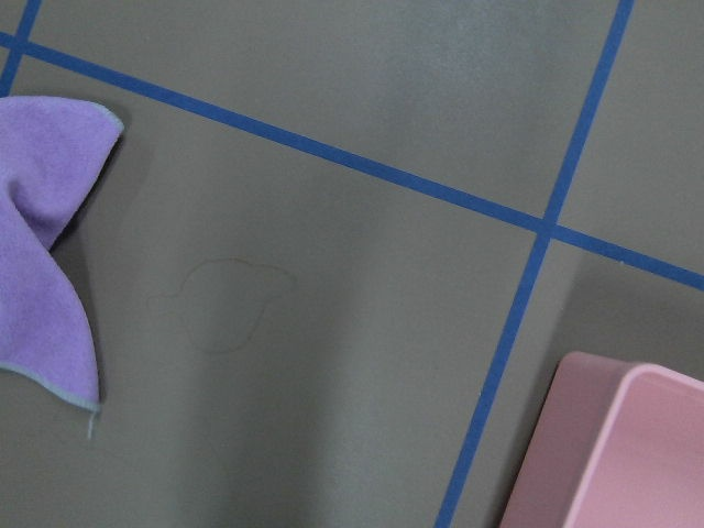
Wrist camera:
From where the picture was taken, the point at 551,347 is about 35.7 centimetres away.
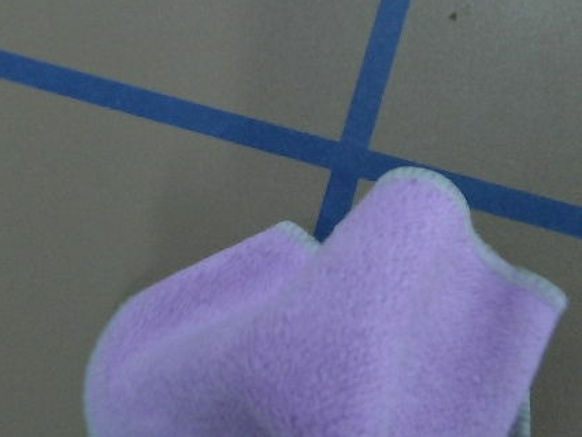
From where the picture was taken, the point at 377,162 is about 19.5 centimetres away.
